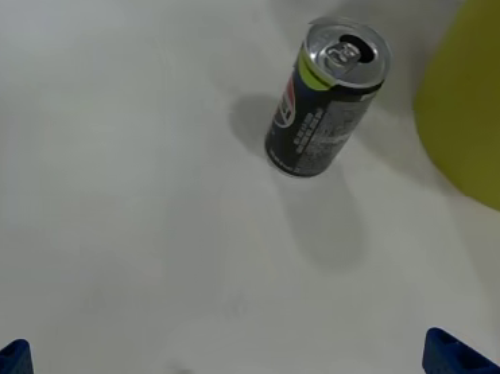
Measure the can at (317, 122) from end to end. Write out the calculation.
True size ≈ 10.9 cm
Edge pixels: (294, 177), (358, 26)
Size in the image = √((358 - 294)² + (177 - 26)²) = 164 px
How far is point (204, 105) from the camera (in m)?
0.39
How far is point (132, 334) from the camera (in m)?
0.30
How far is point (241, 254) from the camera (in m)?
0.34
